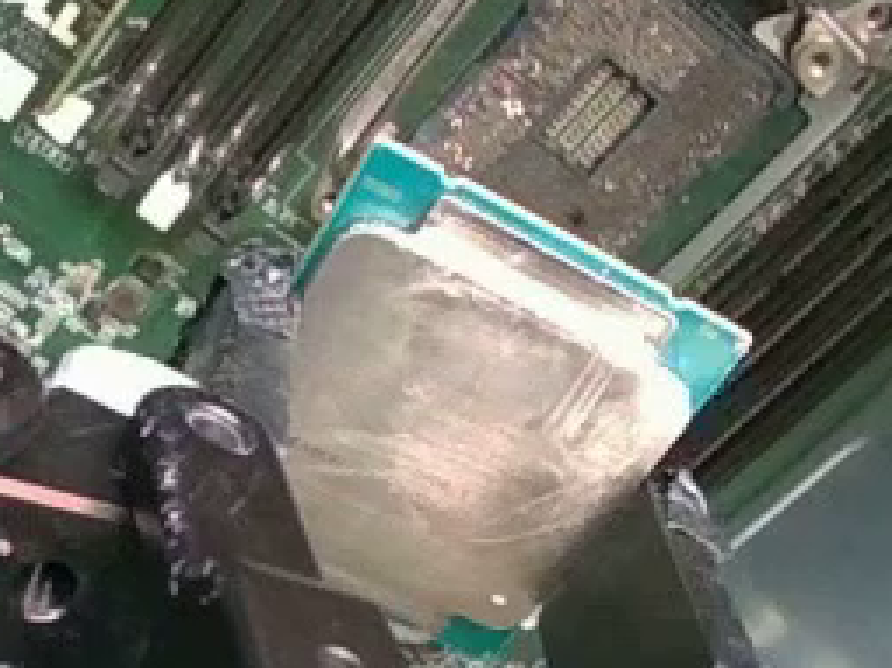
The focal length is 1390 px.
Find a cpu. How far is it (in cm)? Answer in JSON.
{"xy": [470, 428], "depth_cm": 14.6}
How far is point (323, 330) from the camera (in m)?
0.139
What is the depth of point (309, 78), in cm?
26.4
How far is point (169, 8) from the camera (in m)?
0.254
